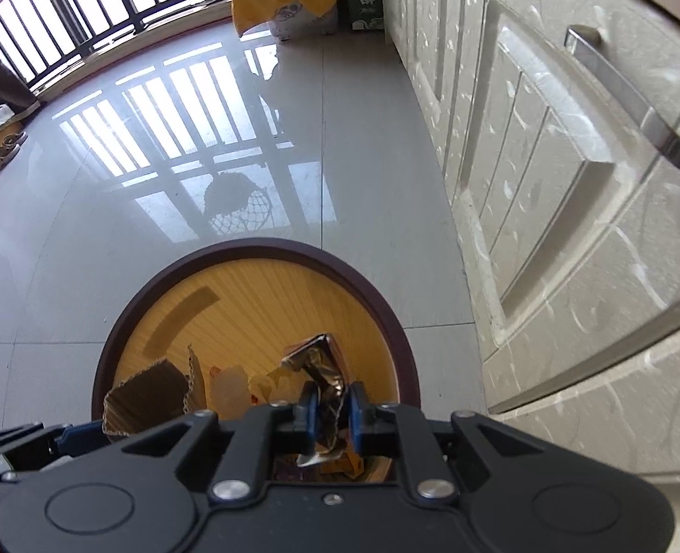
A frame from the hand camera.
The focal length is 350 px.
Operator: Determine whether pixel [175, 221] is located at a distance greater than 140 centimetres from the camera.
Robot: nope
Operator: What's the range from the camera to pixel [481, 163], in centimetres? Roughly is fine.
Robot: 33 centimetres
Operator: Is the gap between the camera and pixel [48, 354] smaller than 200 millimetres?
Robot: nope
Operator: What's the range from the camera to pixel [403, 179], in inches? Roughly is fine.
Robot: 24 inches
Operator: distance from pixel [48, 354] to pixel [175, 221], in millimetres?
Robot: 407 millimetres
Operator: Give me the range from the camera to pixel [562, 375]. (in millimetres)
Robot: 189 millimetres
